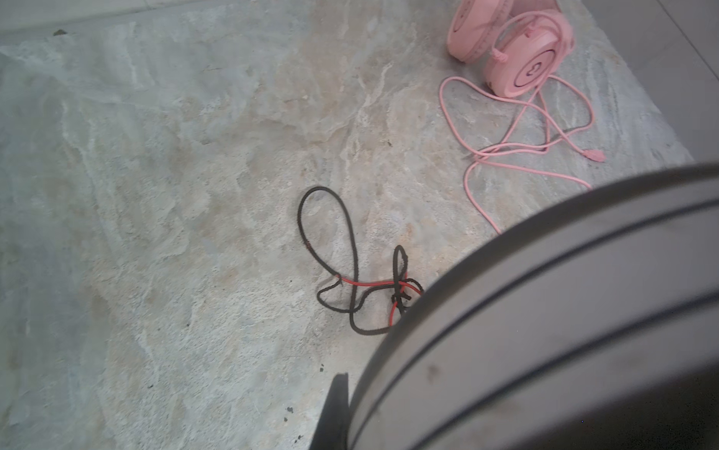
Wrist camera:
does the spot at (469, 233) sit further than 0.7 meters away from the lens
nope

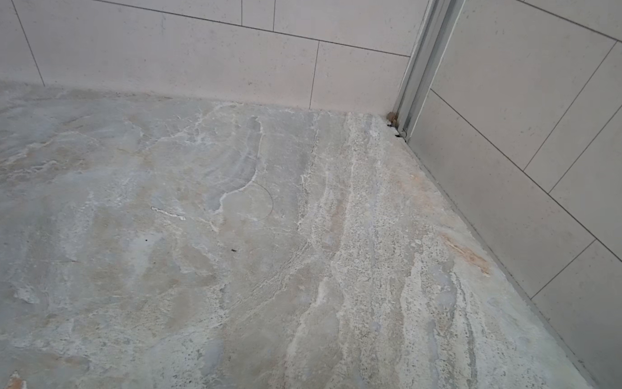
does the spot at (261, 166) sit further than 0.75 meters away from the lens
nope

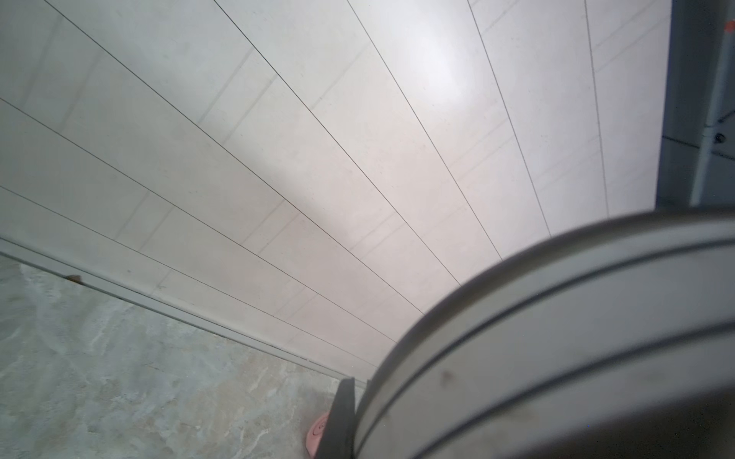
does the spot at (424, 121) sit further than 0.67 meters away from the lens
nope

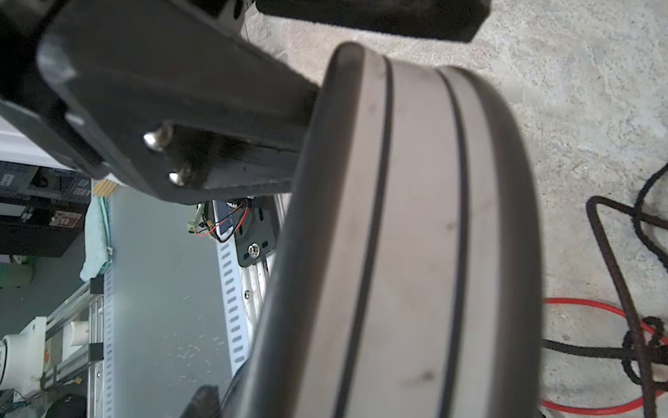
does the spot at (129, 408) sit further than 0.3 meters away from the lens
yep

